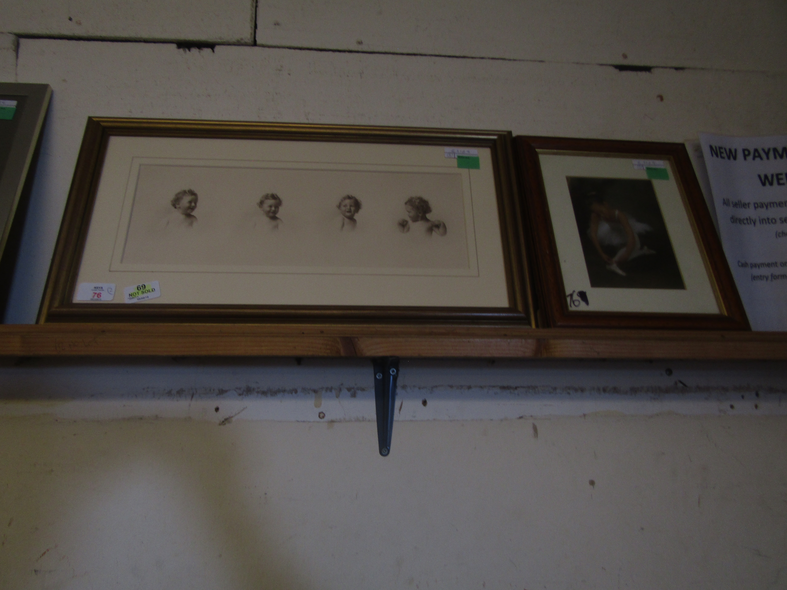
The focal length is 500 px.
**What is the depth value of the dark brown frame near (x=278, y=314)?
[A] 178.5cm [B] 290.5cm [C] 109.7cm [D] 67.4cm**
[D]

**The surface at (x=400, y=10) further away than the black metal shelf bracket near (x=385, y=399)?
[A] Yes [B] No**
[A]

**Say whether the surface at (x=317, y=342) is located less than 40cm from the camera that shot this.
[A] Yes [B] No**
[B]

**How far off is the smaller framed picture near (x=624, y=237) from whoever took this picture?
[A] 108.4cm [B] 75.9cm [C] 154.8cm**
[B]

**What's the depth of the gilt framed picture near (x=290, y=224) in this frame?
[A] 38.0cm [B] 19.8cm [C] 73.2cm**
[C]

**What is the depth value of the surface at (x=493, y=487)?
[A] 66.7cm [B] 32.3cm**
[A]

